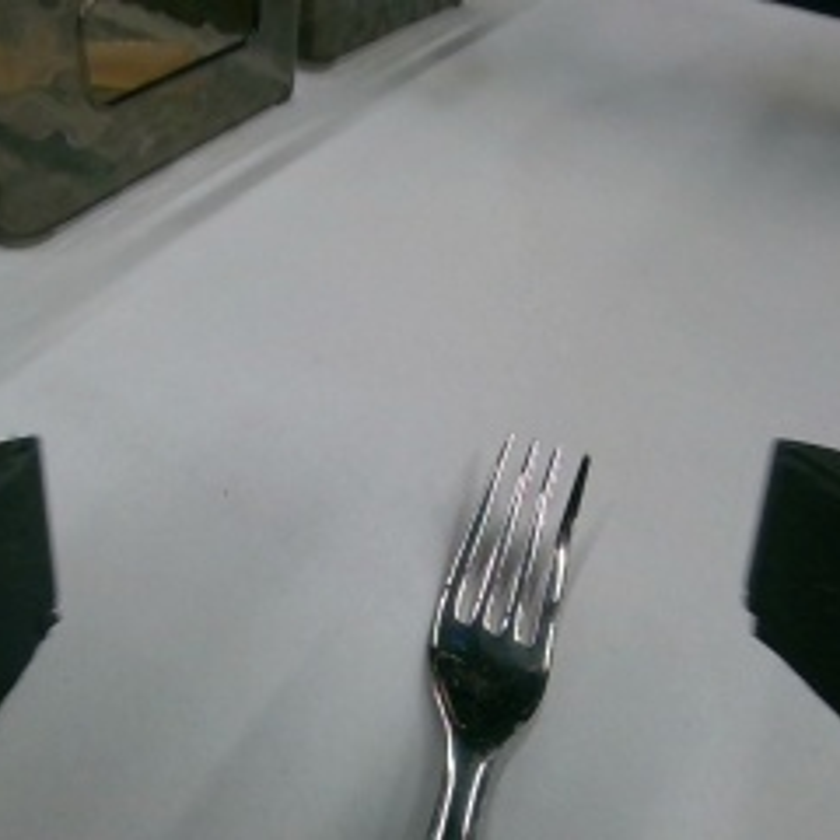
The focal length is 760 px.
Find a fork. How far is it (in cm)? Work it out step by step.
Location: (498, 607)
Opposite edges: (431, 629), (551, 653)
Span in the image = sqrt((551 - 431)^2 + (653 - 629)^2) = 122 px
Real span: about 2.5 cm
Depth = focal length * real span / span in the image = 760 * 2.5 / 122 = 15.6 cm
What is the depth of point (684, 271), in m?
0.256
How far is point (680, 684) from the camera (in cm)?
15.1
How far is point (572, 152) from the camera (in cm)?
30.9
